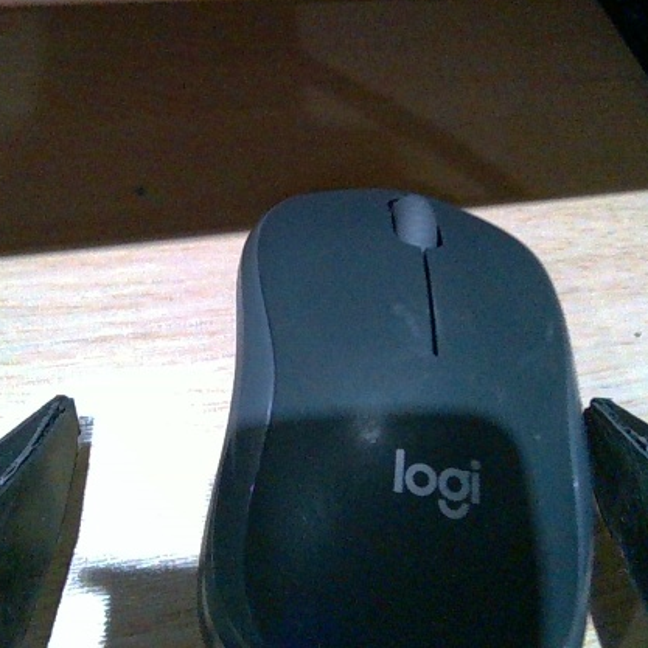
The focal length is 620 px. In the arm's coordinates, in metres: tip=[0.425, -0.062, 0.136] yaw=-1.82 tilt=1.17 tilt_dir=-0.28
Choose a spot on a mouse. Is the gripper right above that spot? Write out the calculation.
Mouse: at (398, 432)
Where the gripper would land: (322, 421)
Offset right in the picture ≈ 0.009 m
Offset up in the picture ≈ -0.006 m
Picture right, in the arm's axes = (cos(yaw), sin(yaw)) = (cos(-1.82), sin(-1.82)) = (-0.247, -0.969)
Picture up, in the arm's axes = (-sin(yaw), cos(yaw)) = (0.969, -0.247)
Move = offset right · picture right + offset up · picture up = 0.009 · (-0.247, -0.969) + (-0.006) · (0.969, -0.247) = (-0.008, -0.007) m
New position = tip + move = (0.425, -0.062) + (-0.008, -0.007) = (0.417, -0.069) m
Distance to move = √((-0.008)² + (-0.007)²) = 0.011 m
Lined up (within 0.02 m)? 0.011 < 0.02, so yes
